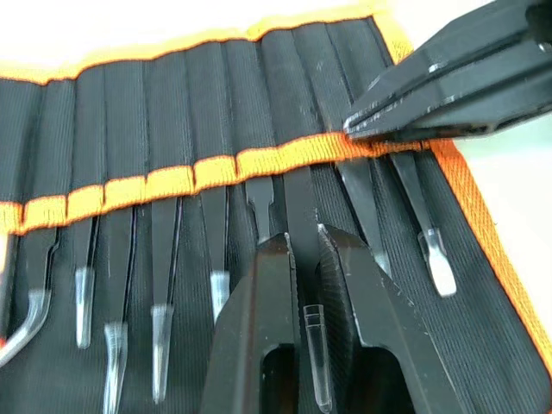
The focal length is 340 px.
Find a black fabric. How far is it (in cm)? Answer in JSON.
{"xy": [210, 99], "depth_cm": 12.8}
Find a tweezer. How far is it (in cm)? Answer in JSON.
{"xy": [478, 79], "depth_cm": 8.8}
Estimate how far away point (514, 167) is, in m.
0.11
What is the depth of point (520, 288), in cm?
9.5
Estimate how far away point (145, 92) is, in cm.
13.5
